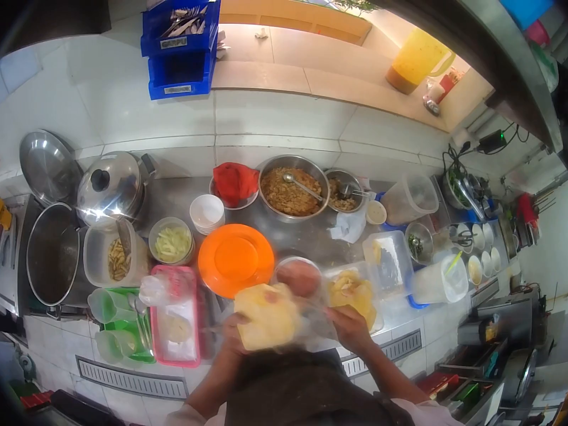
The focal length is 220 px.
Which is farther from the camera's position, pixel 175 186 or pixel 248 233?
pixel 175 186

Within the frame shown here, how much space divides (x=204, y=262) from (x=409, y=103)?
0.883 m

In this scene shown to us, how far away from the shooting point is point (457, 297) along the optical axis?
0.537m

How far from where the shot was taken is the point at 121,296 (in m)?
0.490

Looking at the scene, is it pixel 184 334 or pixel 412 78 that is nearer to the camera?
pixel 184 334

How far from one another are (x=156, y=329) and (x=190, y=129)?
0.586m

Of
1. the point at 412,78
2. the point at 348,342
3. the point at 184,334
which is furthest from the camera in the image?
the point at 412,78

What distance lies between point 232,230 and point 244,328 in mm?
256

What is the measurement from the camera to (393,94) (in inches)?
26.23

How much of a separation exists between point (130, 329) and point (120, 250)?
0.230 metres

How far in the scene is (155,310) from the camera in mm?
487

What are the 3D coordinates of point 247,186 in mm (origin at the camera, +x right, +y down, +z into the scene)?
(-116, -83, 680)

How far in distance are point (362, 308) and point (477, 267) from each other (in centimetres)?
81.4

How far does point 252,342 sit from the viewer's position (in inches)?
16.10

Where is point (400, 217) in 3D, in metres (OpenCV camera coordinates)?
(0.440, 0.018, 0.744)

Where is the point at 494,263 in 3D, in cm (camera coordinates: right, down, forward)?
(127.5, 30.5, 83.2)

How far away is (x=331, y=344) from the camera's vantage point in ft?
1.838

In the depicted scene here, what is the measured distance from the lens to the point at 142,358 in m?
0.439

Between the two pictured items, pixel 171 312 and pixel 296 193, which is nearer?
pixel 171 312

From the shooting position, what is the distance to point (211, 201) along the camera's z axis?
57.1cm

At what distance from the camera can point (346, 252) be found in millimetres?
732

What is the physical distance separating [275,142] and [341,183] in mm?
298

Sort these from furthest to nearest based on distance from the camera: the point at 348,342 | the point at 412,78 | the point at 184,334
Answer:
1. the point at 412,78
2. the point at 184,334
3. the point at 348,342
